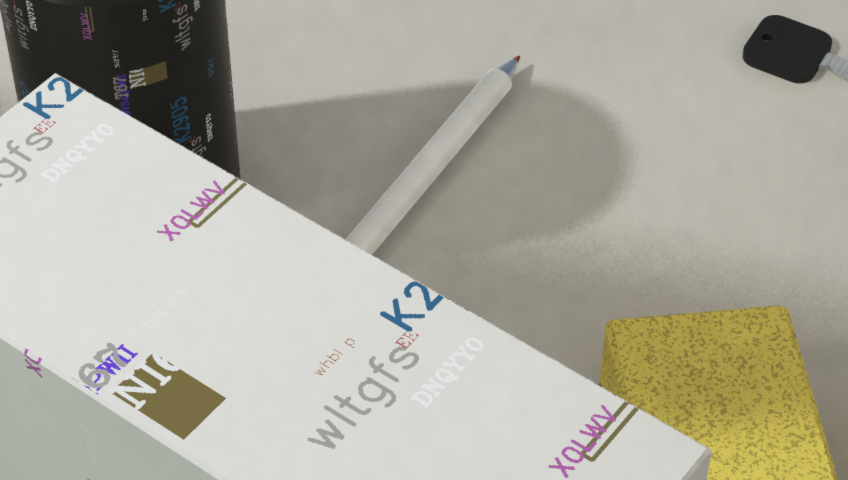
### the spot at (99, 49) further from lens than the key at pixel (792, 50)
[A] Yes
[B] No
[B] No

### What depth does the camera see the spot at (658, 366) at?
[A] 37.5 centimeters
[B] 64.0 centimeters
[B] 64.0 centimeters

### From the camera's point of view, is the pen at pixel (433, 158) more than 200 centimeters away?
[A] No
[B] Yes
[A] No

